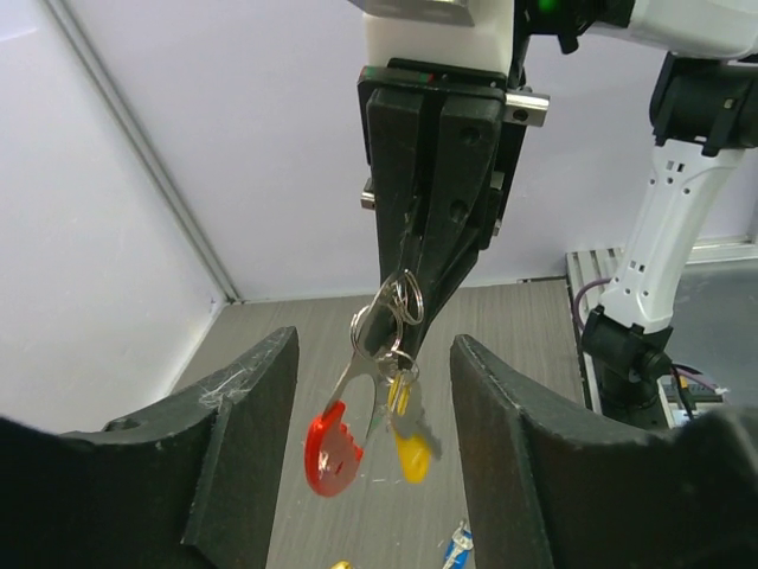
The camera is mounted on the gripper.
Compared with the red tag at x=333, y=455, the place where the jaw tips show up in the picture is higher.
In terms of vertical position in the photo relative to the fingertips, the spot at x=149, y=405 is further down.
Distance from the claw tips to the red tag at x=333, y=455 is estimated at 5.7 centimetres.
